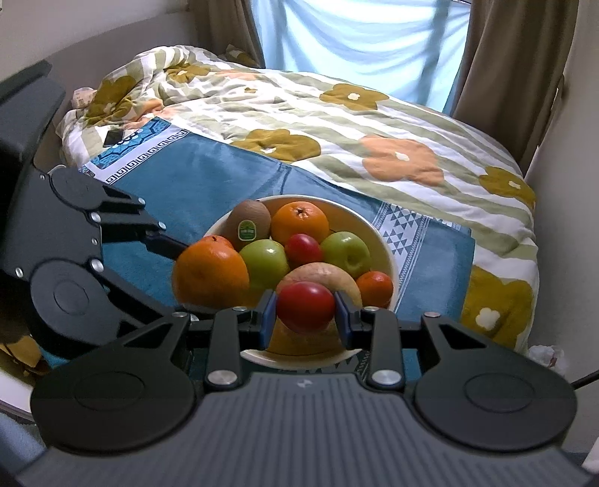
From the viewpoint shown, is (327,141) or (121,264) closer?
(121,264)

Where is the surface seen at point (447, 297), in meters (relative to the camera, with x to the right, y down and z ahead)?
(0.159, 0.074, 0.270)

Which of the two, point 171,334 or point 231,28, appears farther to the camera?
point 231,28

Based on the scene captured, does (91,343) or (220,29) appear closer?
(91,343)

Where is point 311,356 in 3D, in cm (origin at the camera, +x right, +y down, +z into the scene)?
(0.7, 9.9, 20.3)

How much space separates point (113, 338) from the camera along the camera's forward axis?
0.303 feet

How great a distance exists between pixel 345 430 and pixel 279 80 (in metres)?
1.37

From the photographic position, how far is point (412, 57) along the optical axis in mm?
1206

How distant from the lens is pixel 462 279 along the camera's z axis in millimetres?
287

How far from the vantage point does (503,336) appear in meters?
0.42

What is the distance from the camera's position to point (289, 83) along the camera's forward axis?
1183 mm

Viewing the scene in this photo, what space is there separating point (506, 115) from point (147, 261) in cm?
149.1

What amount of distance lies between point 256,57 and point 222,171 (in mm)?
1552

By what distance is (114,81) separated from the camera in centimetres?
87.3

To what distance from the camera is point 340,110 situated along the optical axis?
1.01 m

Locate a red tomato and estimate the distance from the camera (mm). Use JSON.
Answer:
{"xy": [305, 307], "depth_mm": 131}

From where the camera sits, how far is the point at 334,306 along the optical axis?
0.443ft

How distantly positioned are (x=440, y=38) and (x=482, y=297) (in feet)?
4.33
